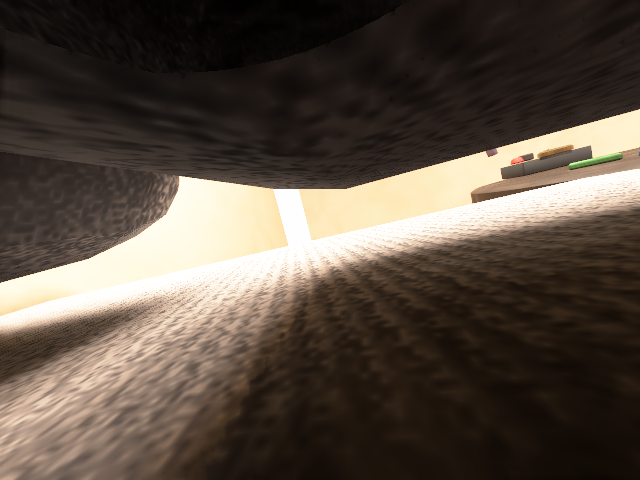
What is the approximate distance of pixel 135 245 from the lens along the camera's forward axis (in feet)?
2.51

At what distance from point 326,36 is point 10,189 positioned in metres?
0.23

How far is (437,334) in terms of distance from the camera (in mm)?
66

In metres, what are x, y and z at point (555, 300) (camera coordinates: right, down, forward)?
(0.066, 0.017, 0.068)

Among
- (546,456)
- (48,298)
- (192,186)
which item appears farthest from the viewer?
(192,186)

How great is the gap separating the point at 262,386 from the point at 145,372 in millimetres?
54

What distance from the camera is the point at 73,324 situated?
0.680 ft

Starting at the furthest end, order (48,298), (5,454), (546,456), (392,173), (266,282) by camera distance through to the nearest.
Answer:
(48,298), (266,282), (392,173), (5,454), (546,456)

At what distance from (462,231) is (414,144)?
155 mm

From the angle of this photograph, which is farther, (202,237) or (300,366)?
(202,237)

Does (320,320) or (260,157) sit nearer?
(260,157)

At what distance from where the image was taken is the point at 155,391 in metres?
0.07

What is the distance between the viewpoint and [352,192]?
2.92 m

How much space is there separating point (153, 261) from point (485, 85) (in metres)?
0.98

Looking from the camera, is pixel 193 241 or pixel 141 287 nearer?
pixel 141 287

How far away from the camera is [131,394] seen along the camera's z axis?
0.07m

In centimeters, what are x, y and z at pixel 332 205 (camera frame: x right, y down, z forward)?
(15.5, -42.7, 299.0)

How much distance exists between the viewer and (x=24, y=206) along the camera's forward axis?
11.6cm

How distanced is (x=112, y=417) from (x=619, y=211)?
24.3 cm

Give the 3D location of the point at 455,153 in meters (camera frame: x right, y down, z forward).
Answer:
(0.056, -0.036, 0.100)

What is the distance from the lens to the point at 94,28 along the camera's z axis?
0.11 meters

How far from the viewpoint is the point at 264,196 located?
5.948 feet

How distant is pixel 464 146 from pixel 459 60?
0.246ft
